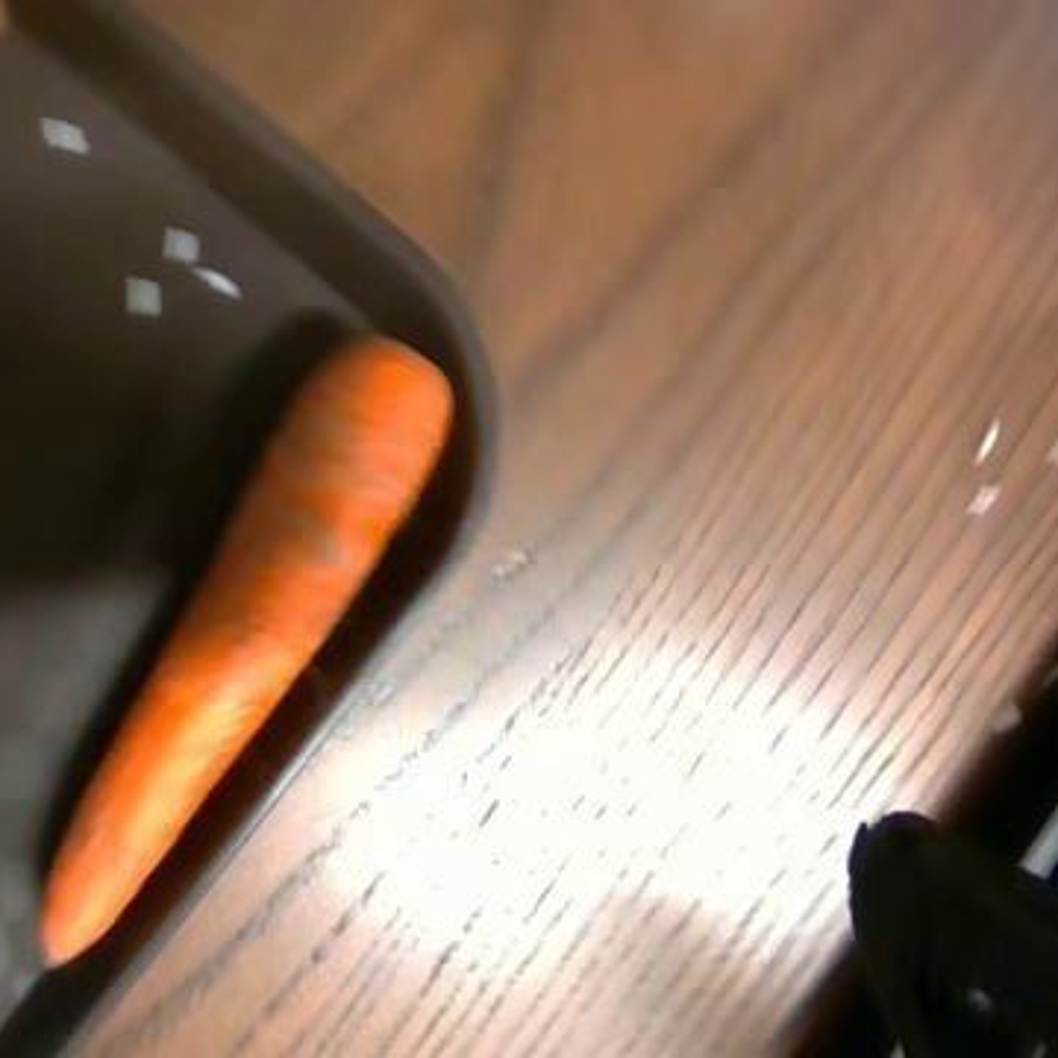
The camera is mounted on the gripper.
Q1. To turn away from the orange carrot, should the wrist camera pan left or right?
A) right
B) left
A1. A)

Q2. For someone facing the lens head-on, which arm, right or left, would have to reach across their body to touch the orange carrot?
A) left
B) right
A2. A)

